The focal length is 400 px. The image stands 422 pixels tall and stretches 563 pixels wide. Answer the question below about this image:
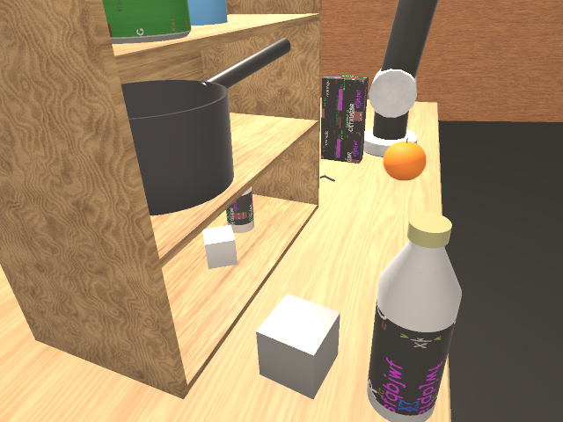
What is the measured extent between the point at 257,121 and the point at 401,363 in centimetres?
43.9

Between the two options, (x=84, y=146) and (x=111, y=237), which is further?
(x=111, y=237)

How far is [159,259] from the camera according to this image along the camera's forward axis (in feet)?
1.053

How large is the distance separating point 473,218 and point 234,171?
85.14 inches

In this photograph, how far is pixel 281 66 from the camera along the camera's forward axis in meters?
0.623

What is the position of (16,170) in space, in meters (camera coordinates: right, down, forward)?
(-0.216, -0.033, 0.326)

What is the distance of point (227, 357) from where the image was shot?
436 mm

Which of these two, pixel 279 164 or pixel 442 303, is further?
pixel 279 164

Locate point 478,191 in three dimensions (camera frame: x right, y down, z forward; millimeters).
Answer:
(1274, -128, 2591)

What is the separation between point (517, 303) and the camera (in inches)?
66.12

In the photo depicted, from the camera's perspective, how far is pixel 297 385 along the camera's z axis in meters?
0.391

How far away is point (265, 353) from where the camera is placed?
0.395 meters

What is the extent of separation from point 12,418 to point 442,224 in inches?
16.82

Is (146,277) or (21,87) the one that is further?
(146,277)

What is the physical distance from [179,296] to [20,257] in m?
0.185

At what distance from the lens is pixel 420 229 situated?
28.6 centimetres

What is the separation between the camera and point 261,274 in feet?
1.793
